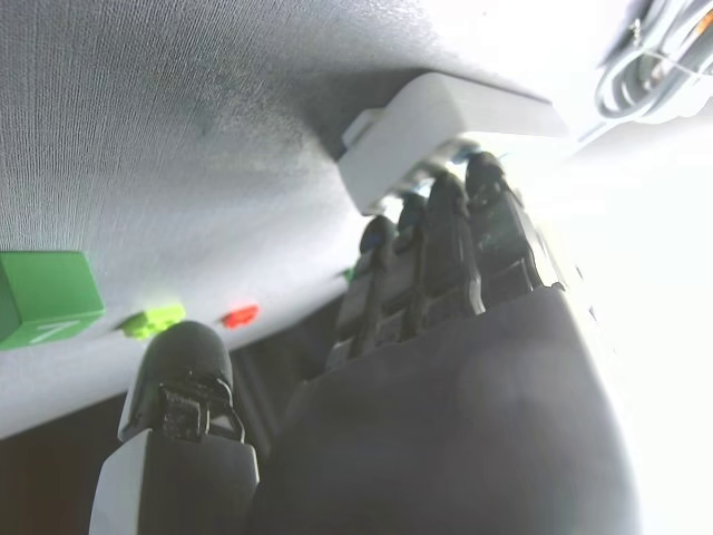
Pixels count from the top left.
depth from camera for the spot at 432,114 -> 140 mm
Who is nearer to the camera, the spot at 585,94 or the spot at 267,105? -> the spot at 267,105
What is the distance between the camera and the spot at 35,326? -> 123 mm
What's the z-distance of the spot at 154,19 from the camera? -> 78 mm
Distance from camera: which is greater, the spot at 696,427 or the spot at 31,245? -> the spot at 696,427
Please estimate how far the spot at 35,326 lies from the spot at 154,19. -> 112 mm
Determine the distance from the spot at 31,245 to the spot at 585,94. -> 325 mm
